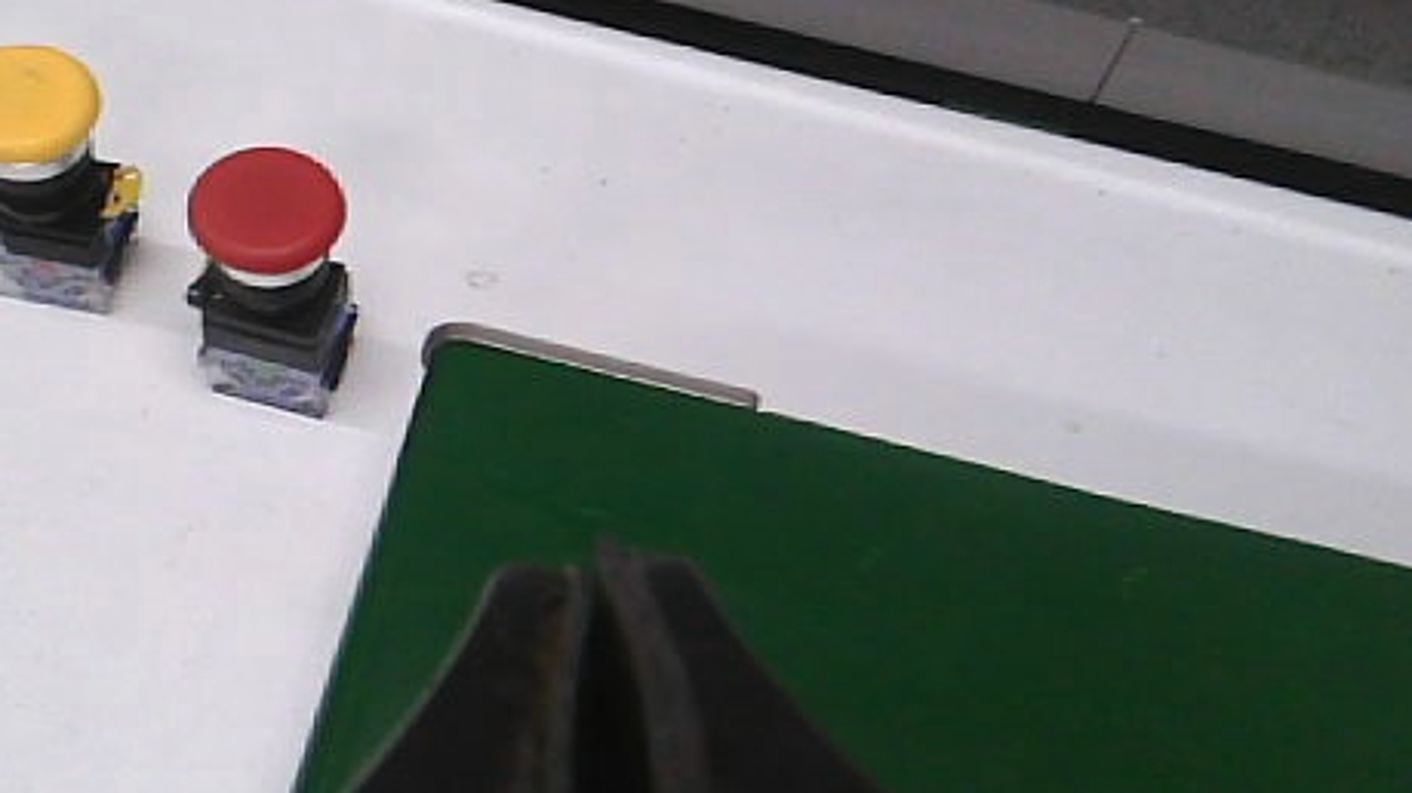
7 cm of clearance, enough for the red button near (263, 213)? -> yes
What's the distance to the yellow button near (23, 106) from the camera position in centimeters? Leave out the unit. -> 37.7
